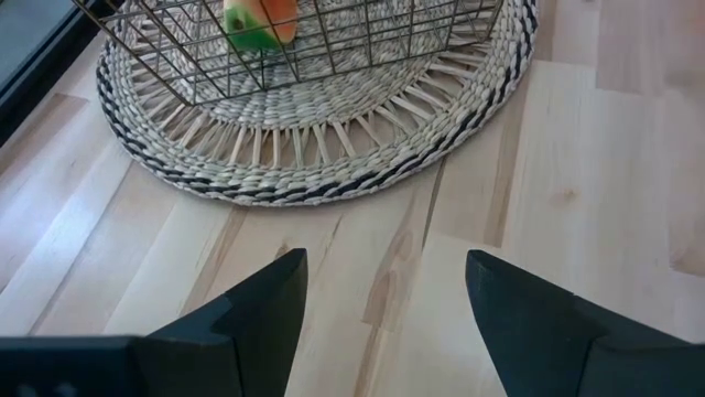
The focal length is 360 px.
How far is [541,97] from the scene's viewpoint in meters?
0.26

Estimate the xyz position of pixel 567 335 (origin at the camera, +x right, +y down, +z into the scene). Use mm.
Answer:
(37, 23, 62)

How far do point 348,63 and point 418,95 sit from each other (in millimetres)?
66

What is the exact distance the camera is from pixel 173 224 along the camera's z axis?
0.25m

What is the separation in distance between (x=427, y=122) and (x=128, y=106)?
24.7 centimetres

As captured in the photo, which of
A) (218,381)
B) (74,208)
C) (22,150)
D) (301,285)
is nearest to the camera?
(218,381)

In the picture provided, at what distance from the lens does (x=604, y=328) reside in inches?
2.38

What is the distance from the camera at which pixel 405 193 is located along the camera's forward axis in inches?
9.43

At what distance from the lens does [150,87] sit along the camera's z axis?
0.31 meters

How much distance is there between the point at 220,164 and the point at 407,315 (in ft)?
0.55

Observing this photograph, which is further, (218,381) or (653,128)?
(653,128)

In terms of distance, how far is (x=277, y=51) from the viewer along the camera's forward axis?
0.30 meters

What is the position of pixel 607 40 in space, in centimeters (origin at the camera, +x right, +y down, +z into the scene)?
(19.4, -12.5, 27.1)

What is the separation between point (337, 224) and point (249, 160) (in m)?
0.08

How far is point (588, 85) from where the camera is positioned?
10.09 inches

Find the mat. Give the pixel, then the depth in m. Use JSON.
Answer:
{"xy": [332, 156], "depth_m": 0.256}

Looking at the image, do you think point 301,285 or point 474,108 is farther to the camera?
point 474,108

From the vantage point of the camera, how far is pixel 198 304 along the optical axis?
22.7 centimetres
